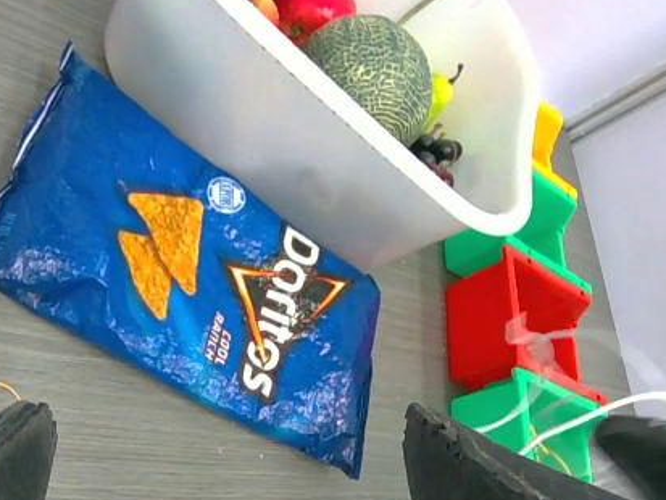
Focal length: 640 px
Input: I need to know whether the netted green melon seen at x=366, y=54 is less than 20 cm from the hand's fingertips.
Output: no
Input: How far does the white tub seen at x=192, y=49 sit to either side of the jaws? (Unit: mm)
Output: left by 24 mm
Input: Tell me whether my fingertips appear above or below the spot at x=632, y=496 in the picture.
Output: above
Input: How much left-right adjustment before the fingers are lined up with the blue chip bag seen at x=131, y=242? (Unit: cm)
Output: left by 6.4 cm
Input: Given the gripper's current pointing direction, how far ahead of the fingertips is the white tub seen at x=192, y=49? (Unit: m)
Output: 0.302 m
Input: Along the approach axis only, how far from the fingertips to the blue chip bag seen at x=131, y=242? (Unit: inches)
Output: 8.8 in
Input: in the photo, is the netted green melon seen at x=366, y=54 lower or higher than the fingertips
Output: higher
